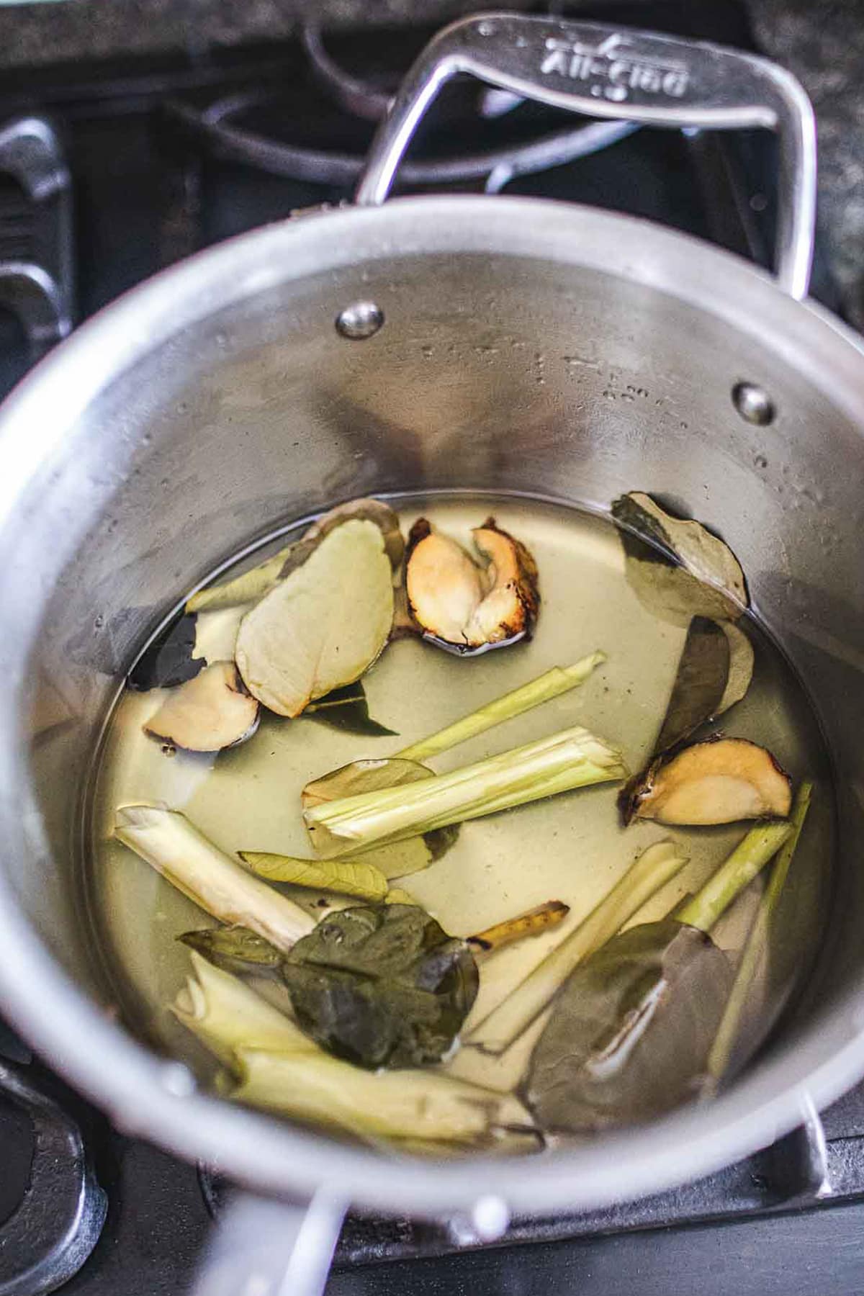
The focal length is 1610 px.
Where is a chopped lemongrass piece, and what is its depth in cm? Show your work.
Pixel: (464, 793)
Edge pixels: (311, 835), (617, 752)
Apparent size = sqrt((617 - 311)^2 + (835 - 752)^2) = 317 px
Real size: about 8.1 cm
Distance from the camera = focal length * real size / apparent size = 1610 * 8.1 / 317 = 41.1 cm
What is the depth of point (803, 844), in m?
0.408
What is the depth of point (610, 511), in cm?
46.3
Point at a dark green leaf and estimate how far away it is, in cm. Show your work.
Pixel: (631, 1029)
Edge pixels: (548, 1127), (706, 936)
Apparent size = sqrt((706 - 548)^2 + (1127 - 936)^2) = 248 px
Real size: about 5.7 cm
Distance from the camera = focal length * real size / apparent size = 1610 * 5.7 / 248 = 37.0 cm
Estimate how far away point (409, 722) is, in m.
0.431
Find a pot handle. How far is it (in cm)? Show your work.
Pixel: (621, 95)
Edge pixels: (415, 64), (815, 137)
Apparent size = sqrt((815 - 415)^2 + (137 - 64)^2) = 407 px
Real size: about 9.5 cm
Distance from the camera = focal length * real size / apparent size = 1610 * 9.5 / 407 = 37.6 cm
